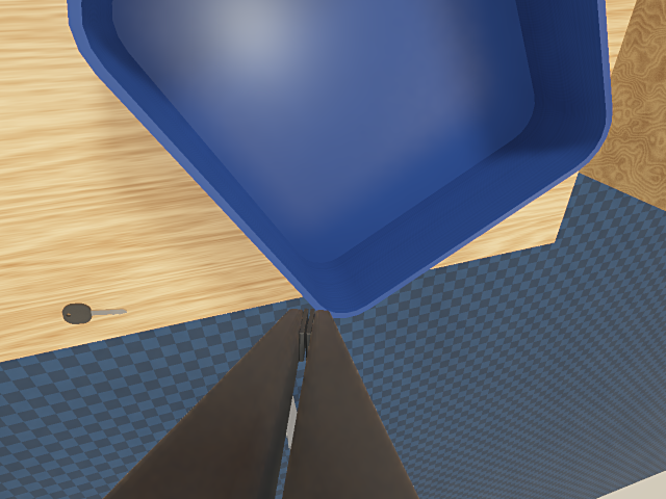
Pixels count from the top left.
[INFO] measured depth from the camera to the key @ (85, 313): 36.2 centimeters
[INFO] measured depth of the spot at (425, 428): 223.3 centimeters
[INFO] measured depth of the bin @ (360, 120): 34.0 centimeters
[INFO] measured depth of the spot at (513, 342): 202.1 centimeters
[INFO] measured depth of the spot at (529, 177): 35.1 centimeters
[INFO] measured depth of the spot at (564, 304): 196.9 centimeters
